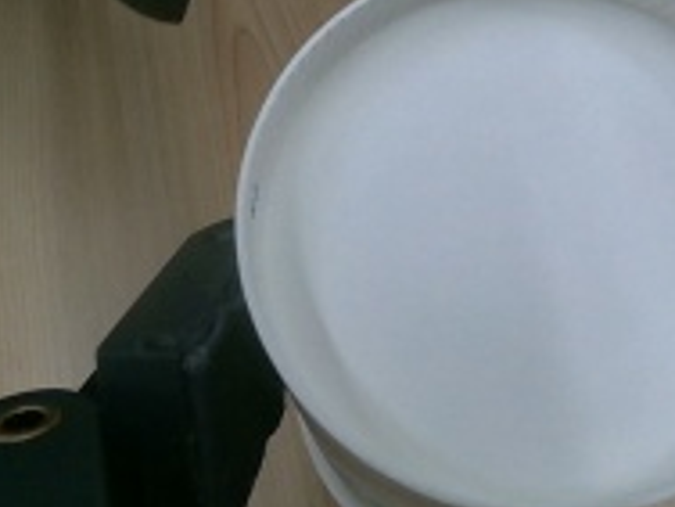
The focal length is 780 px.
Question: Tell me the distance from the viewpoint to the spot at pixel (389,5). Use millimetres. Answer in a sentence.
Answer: The spot at pixel (389,5) is at a depth of 80 mm.

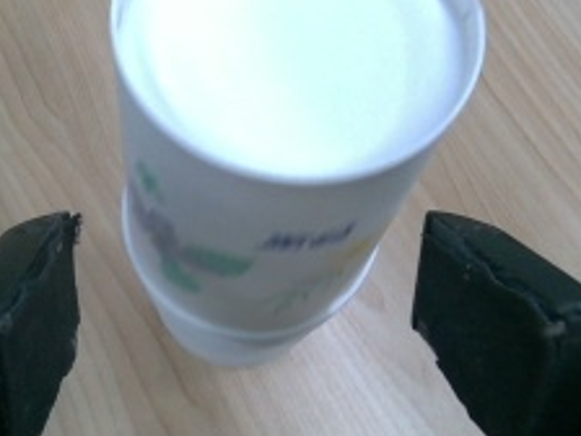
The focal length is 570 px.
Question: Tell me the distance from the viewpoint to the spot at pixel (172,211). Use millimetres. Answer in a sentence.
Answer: The spot at pixel (172,211) is at a depth of 110 mm.

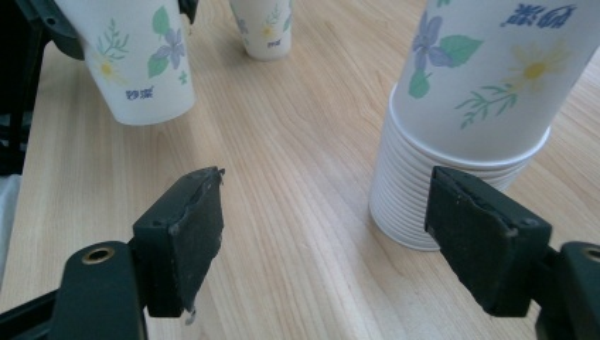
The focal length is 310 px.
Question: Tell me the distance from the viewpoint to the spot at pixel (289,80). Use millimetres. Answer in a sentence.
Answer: The spot at pixel (289,80) is at a depth of 323 mm.

